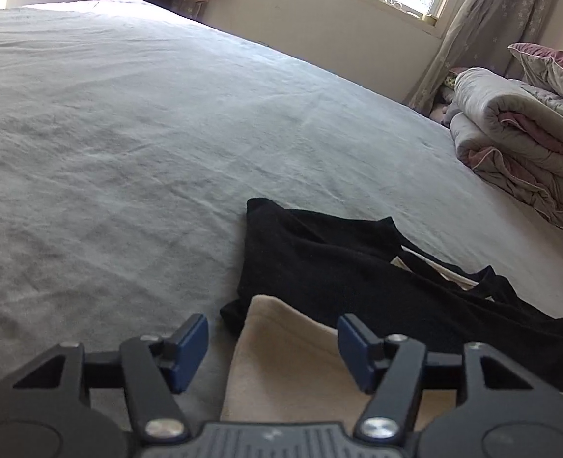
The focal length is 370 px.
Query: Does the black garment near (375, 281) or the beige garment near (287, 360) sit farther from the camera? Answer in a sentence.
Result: From the camera's viewpoint, the farther of the black garment near (375, 281) and the beige garment near (287, 360) is the black garment.
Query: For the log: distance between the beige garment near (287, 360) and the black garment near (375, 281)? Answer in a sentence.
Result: The real-world distance between the beige garment near (287, 360) and the black garment near (375, 281) is approximately 12.6 centimeters.
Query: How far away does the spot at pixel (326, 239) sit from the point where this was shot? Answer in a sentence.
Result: The scene depth at the spot at pixel (326, 239) is 31.3 centimeters.
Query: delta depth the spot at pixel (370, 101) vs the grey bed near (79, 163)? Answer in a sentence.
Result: Along the optical axis, the spot at pixel (370, 101) lies beyond the grey bed near (79, 163) by 79.8 centimeters.
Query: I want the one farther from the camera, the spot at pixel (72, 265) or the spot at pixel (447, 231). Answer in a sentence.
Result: Looking at the spot at pixel (72, 265) and the spot at pixel (447, 231), the one further back is the spot at pixel (447, 231).
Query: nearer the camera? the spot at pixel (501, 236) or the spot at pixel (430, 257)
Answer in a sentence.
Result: When the spot at pixel (501, 236) and the spot at pixel (430, 257) are compared by distance to the camera, the closer is the spot at pixel (430, 257).
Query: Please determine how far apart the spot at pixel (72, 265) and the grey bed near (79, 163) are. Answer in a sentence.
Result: The spot at pixel (72, 265) and the grey bed near (79, 163) sit about 12.6 centimeters from each other.
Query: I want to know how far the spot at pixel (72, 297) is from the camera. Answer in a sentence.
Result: Relative to the camera, the spot at pixel (72, 297) sits at a depth of 17.8 centimeters.
